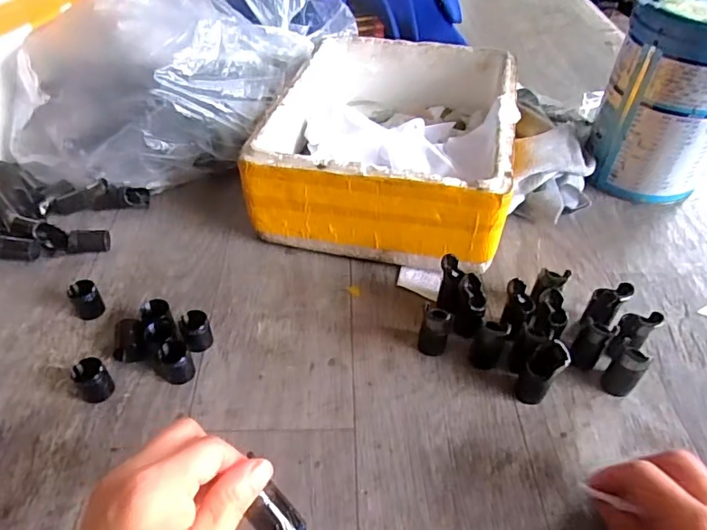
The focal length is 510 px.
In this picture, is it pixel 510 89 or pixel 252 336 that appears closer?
pixel 252 336

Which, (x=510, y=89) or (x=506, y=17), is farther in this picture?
(x=506, y=17)

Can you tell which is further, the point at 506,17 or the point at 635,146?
the point at 506,17

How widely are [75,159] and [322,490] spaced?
0.412m

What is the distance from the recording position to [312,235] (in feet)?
1.572

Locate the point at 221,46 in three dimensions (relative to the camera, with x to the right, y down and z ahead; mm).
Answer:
(-134, -221, 516)

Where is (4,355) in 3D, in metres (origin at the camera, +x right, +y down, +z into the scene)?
(-0.280, 0.073, 0.406)

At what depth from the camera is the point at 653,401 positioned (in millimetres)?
391

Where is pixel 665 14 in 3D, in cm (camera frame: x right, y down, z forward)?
(27.6, -22.1, 45.6)

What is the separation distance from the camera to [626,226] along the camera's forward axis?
1.767 ft

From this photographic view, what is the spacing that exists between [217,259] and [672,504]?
1.288 feet

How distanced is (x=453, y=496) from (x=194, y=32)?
0.467m

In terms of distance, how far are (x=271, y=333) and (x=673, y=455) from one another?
0.962 feet

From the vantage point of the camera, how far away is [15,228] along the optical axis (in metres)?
0.503

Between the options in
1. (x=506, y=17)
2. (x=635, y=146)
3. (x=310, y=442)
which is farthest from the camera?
(x=506, y=17)

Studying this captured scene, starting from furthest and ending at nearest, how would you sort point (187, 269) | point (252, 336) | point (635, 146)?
point (635, 146), point (187, 269), point (252, 336)

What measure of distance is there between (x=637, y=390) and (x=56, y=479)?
42.4cm

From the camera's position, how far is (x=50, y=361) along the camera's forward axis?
40.4 centimetres

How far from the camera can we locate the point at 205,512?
0.807 feet

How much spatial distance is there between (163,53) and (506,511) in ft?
1.594

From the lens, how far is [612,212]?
1.820ft

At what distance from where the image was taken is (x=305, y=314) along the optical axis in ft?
1.462

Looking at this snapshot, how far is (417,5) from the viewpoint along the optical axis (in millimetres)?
702
